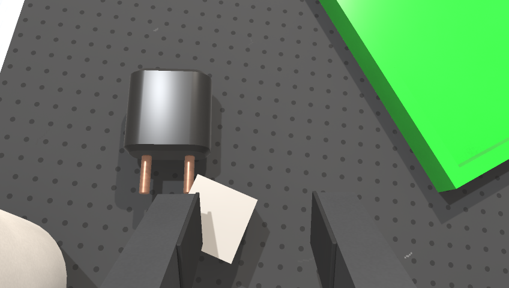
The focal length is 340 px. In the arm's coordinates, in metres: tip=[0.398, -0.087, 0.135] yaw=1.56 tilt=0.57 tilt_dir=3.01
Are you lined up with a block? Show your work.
Block: at (222, 217)
Going straight down, the gripper lands at: (250, 221)
Error right in the picture ≈ -0.012 m
Error up in the picture ≈ 0.001 m
Picture right, in the arm's axes = (cos(yaw), sin(yaw)) = (cos(1.56), sin(1.56)) = (0.011, 1.000)
Picture up, in the arm's axes = (-sin(yaw), cos(yaw)) = (-1.000, 0.011)
Move = error right · picture right + error up · picture up = -0.012 · (0.011, 1.000) + 0.001 · (-1.000, 0.011) = (-0.001, -0.012) m
Target = tip + move = (0.398, -0.087) + (-0.001, -0.012) = (0.397, -0.099) m
Length of the move = √((-0.001)² + (-0.012)²) = 0.012 m
Lined up (within 0.02 m)? 0.012 < 0.02, so yes
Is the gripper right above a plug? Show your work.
Plug: at (168, 119)
Going straight down, the gripper lands at: (250, 221)
Error right in the picture ≈ -0.035 m
Error up in the picture ≈ 0.043 m
Picture right, in the arm's axes = (cos(yaw), sin(yaw)) = (cos(1.56), sin(1.56)) = (0.011, 1.000)
Picture up, in the arm's axes = (-sin(yaw), cos(yaw)) = (-1.000, 0.011)
Move = error right · picture right + error up · picture up = -0.035 · (0.011, 1.000) + 0.043 · (-1.000, 0.011) = (-0.043, -0.035) m
Target = tip + move = (0.398, -0.087) + (-0.043, -0.035) = (0.355, -0.122) m
Length of the move = √((-0.043)² + (-0.035)²) = 0.055 m
Lined up (within 0.02 m)? 0.055 ≥ 0.02, so no
